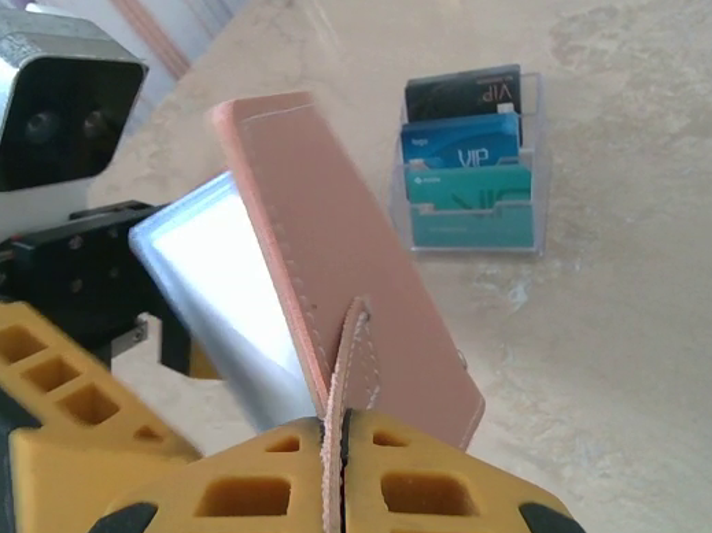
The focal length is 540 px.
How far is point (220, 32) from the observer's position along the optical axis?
72.8 centimetres

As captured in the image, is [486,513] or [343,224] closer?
[486,513]

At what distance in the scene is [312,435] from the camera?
0.083 metres

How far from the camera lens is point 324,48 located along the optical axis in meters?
0.611

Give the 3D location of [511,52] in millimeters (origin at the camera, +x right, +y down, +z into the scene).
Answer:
(142, -196, 492)

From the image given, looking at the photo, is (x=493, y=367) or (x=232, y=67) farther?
(x=232, y=67)

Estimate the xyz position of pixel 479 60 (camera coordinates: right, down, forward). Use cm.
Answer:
(11.5, -19.3, 50.2)

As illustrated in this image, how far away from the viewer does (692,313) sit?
328mm

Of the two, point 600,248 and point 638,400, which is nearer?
point 638,400

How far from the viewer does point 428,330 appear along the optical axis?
14.8cm

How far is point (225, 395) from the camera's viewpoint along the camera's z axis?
0.426 m

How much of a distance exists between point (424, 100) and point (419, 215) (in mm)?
89

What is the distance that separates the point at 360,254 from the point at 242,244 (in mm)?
29

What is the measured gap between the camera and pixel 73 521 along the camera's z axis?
112 mm

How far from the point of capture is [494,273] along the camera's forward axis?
0.389 metres

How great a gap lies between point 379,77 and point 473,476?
52.5 cm

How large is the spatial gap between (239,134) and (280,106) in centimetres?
2.0
